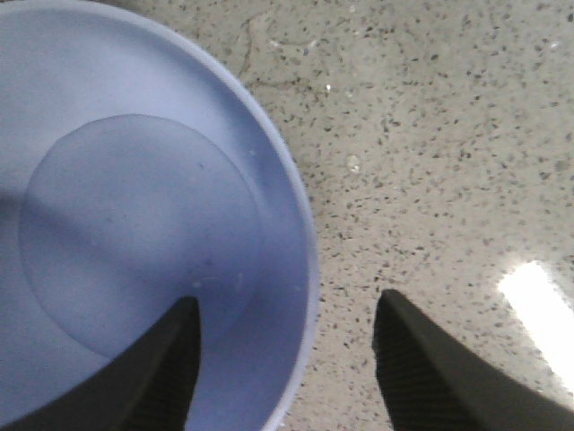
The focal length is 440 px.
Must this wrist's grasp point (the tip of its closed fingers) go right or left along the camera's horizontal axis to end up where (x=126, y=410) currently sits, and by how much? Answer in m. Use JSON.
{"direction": "left", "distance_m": 0.025}

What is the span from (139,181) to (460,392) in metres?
0.150

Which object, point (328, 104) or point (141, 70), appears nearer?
point (141, 70)

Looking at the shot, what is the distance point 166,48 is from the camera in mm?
127

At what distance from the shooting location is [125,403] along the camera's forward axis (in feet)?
0.225

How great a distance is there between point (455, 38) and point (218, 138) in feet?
0.346

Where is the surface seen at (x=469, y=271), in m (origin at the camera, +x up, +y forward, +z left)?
(-0.028, 0.187, -0.076)

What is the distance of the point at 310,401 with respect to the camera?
0.640 ft

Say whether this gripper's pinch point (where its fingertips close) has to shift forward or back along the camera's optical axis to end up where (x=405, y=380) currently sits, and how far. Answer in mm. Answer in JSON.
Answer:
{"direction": "back", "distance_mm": 24}

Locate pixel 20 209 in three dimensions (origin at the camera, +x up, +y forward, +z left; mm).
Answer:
(-1, 183, 112)

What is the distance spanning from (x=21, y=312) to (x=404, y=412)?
158mm

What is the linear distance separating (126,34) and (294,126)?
7.9cm

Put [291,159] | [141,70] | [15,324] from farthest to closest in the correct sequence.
[15,324] > [141,70] > [291,159]

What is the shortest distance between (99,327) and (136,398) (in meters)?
0.130

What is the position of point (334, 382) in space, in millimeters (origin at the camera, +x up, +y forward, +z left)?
(-77, 194, -19)

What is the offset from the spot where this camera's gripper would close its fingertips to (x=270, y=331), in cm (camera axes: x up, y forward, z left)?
(-1.1, 3.2, 0.8)

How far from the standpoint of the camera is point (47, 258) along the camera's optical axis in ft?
0.610

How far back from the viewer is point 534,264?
18.5 cm

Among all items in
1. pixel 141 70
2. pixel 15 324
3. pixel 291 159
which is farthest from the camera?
pixel 15 324

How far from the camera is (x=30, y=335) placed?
0.177 metres

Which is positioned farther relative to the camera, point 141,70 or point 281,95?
point 281,95

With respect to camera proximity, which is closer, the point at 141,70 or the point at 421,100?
the point at 141,70

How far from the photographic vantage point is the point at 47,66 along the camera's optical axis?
5.82 inches

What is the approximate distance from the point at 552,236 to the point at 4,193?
0.224 m

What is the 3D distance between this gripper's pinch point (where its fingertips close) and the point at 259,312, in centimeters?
5.2

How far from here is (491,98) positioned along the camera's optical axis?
18.2 centimetres

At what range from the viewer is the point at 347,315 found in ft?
0.629
